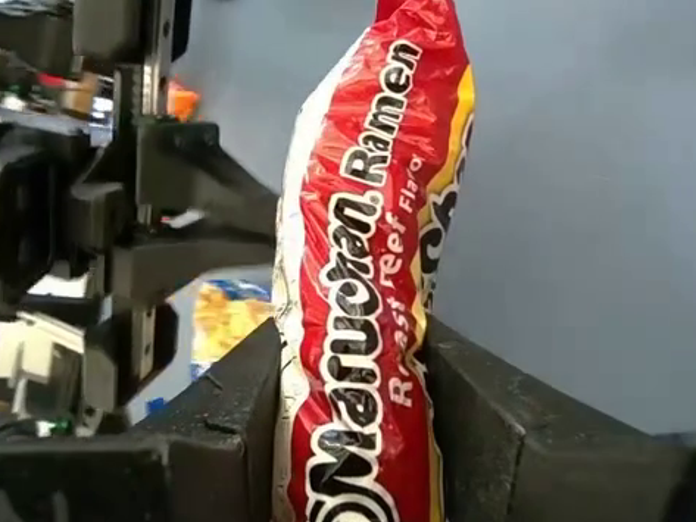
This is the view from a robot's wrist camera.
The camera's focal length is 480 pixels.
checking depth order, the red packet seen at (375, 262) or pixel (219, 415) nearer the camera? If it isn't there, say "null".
Pixel (219, 415).
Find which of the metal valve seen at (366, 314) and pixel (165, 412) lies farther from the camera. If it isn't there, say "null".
null
